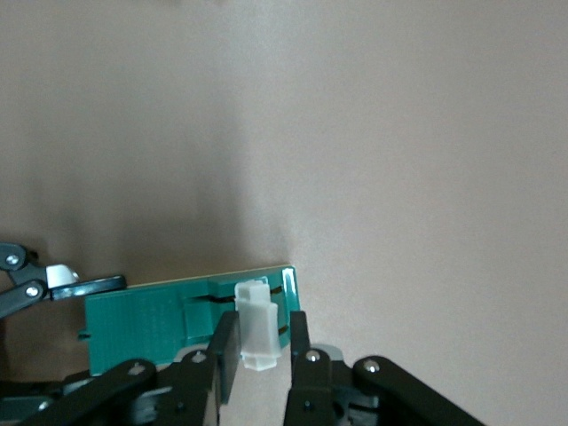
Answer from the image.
<question>Estimate, in the real 3D scene, the distance from pixel 447,20 to pixel 146,151. Give it in centimeters. No need to be exact.</question>
<answer>approximately 25 cm</answer>
<question>What's the depth to pixel 212,254 (centimeters)? No need to be exact.</question>
<answer>approximately 22 cm</answer>
<question>What's the camera's distance to pixel 45,382 (centimeters)? No need to be exact.</question>
<answer>approximately 19 cm</answer>
<question>Find the distance between pixel 45,382 and pixel 212,254. Give it in centimeters. No need to be exact.</question>
<answer>approximately 12 cm</answer>
